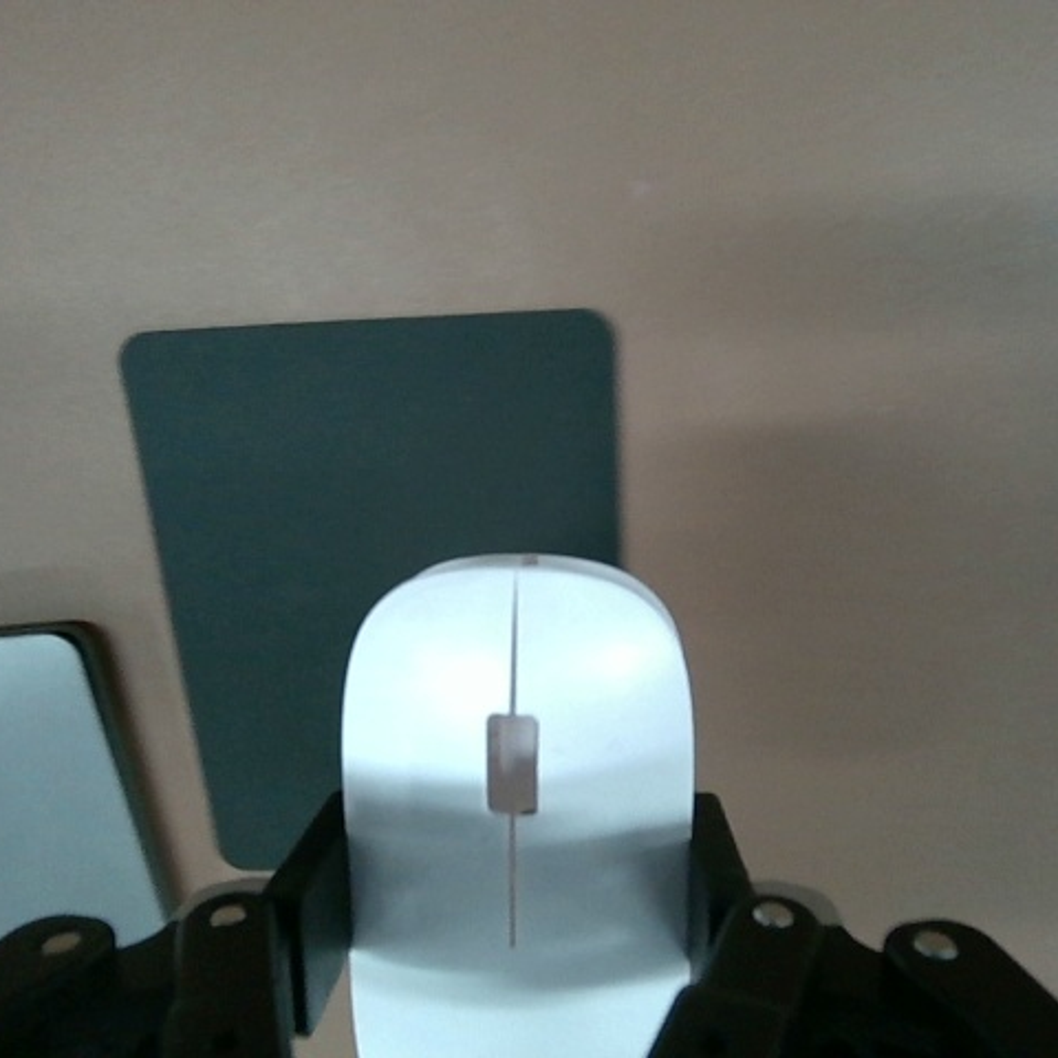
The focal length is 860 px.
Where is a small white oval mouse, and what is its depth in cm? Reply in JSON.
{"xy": [516, 693], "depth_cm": 12.9}
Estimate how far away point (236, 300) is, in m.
0.27
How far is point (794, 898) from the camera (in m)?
0.12
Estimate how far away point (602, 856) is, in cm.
13.2
